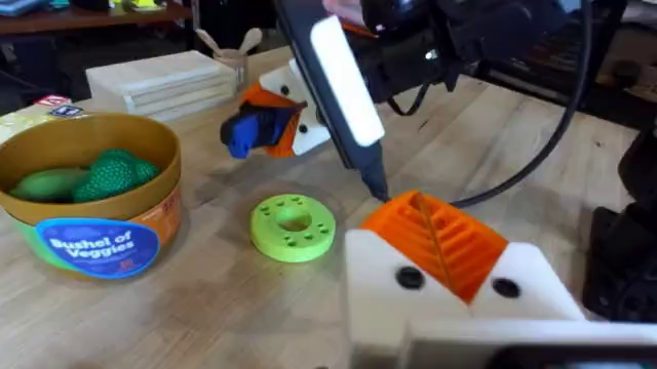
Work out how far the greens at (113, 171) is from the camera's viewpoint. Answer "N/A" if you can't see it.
28.5 cm.

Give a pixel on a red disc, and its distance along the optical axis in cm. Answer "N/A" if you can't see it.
N/A

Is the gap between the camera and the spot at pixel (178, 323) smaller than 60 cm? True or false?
True.

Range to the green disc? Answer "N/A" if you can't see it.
40.5 cm.

